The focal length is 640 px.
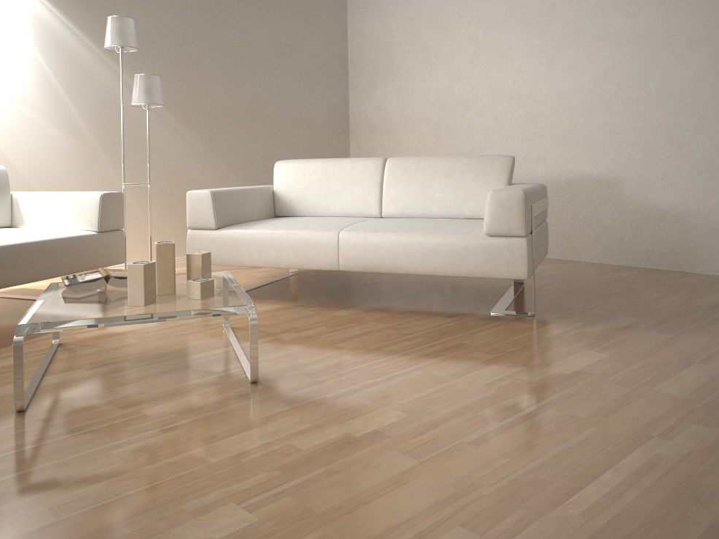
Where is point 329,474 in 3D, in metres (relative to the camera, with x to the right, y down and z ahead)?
(-0.07, 0.45, 1.54)

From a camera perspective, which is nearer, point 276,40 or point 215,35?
point 215,35

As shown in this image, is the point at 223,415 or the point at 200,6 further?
the point at 200,6

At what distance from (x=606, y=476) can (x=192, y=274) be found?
1491mm

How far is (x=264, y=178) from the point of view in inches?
214

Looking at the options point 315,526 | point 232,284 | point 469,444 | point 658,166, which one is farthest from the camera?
point 658,166

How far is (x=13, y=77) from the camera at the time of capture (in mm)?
4026

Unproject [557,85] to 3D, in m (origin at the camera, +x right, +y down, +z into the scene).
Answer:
(1.41, -1.30, 4.43)

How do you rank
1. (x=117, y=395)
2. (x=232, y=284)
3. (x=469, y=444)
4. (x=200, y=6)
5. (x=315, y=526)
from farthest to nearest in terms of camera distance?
1. (x=200, y=6)
2. (x=232, y=284)
3. (x=117, y=395)
4. (x=469, y=444)
5. (x=315, y=526)

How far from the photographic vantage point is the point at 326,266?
10.3ft

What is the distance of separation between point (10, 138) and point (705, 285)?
4.28 meters

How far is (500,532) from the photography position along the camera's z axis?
1.30 meters

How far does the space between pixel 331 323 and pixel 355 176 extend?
44.0 inches

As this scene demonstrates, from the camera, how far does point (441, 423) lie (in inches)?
71.1

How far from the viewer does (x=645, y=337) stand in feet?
8.47

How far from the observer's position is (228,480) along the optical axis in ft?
4.99

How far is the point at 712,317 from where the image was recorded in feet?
9.42

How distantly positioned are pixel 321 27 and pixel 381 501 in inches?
199

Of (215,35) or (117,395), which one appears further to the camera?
(215,35)

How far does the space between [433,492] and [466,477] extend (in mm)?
103

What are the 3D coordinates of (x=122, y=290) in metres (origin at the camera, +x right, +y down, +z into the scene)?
(-0.87, 0.07, 2.41)

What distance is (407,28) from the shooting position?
5.35 metres

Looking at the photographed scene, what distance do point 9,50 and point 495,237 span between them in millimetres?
3329
